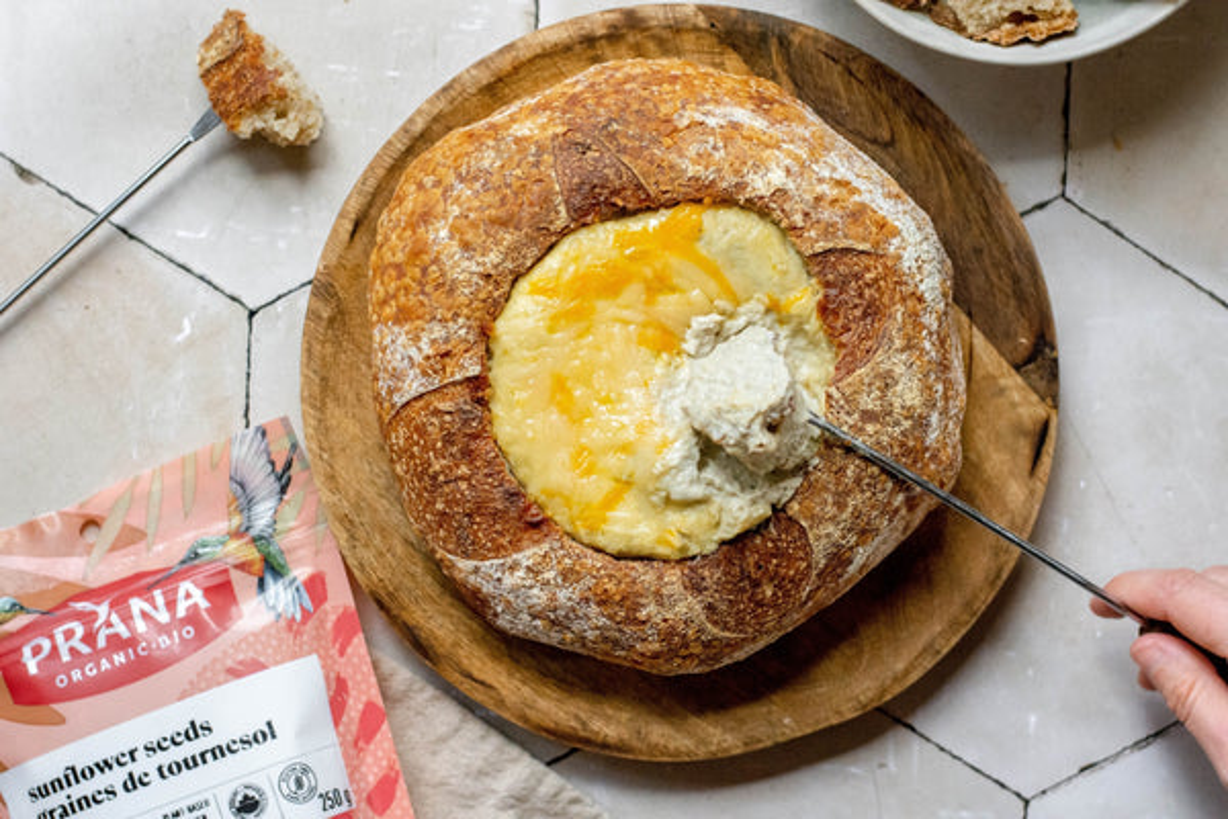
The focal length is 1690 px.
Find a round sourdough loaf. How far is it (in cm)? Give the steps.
Pixel: (617, 177)
Edges: (518, 103), (807, 613)
Size in the image = sqrt((807 - 518)^2 + (613 - 103)^2) = 586 px
Real size ≈ 21.2 cm
Distance = focal length * real size / size in the image = 1690 * 21.2 / 586 = 61.1 cm
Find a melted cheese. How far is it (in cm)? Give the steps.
Pixel: (629, 369)
Edges: (576, 537), (715, 209)
Size in the image = sqrt((715 - 576)^2 + (537 - 209)^2) = 356 px
Real size ≈ 12.7 cm
Distance = focal length * real size / size in the image = 1690 * 12.7 / 356 = 60.3 cm
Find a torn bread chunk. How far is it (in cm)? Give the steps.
Pixel: (256, 87)
Edges: (209, 33), (308, 142)
Size in the image = sqrt((308 - 209)^2 + (142 - 33)^2) = 147 px
Real size ≈ 6.0 cm
Distance = focal length * real size / size in the image = 1690 * 6.0 / 147 = 69.0 cm
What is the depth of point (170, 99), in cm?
72.5
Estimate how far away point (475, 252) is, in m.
0.61
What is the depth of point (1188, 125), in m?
0.71
